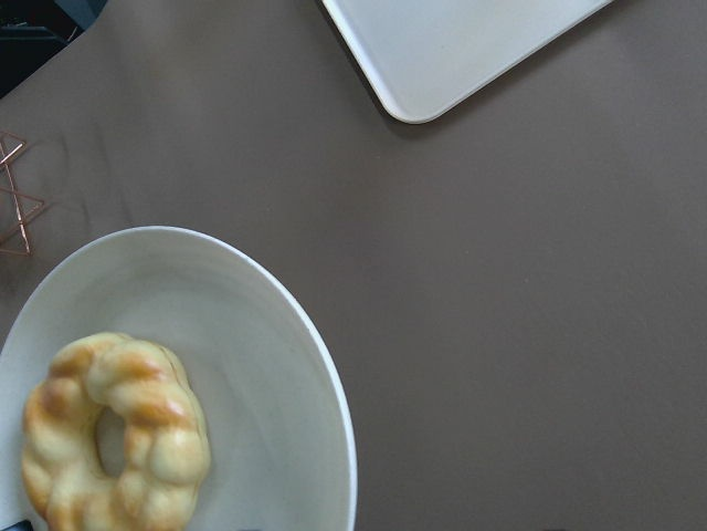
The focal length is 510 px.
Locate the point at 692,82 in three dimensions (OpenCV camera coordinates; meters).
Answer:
(0.238, -0.128, 0.358)

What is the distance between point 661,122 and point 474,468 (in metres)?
0.281

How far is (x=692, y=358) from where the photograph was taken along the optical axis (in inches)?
13.11

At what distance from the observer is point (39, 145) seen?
59.1 cm

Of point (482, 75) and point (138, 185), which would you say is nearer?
point (482, 75)

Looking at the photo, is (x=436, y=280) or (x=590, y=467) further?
(x=436, y=280)

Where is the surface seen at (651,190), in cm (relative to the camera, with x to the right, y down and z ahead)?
(20.7, -5.1, 35.7)

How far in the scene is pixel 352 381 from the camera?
41.3cm

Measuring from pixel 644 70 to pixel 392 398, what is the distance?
0.307 m

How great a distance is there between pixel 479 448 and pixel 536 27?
32.6 centimetres

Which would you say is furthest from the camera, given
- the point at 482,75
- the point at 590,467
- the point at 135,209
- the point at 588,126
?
the point at 135,209

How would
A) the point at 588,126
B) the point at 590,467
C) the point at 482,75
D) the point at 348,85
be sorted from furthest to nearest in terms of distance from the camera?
the point at 348,85, the point at 482,75, the point at 588,126, the point at 590,467

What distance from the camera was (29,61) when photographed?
61.8 cm

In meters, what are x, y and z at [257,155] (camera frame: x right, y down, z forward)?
(-0.091, -0.102, 0.480)

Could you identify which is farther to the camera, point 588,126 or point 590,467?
point 588,126

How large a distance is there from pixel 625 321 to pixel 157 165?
1.464 ft

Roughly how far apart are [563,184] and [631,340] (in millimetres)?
120

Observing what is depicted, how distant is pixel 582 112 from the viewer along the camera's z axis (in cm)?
38.2

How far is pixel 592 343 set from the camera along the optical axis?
1.166ft

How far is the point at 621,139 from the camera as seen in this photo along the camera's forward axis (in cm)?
36.9

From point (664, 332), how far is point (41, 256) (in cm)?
59.5

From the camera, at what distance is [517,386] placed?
14.51 inches

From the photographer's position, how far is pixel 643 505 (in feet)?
1.084
